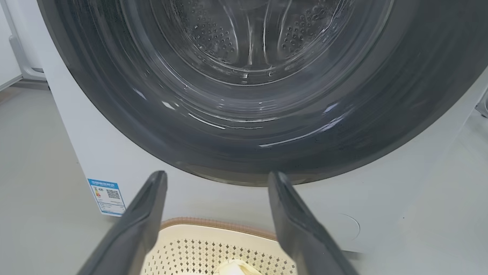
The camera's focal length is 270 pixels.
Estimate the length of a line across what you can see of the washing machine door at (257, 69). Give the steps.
Actual size ≈ 44.8 cm
Edge pixels: (68, 69), (482, 69)
Apparent size = 482 − 68 = 414 px
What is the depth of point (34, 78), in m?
1.149
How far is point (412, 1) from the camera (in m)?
0.246
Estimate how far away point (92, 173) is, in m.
0.504
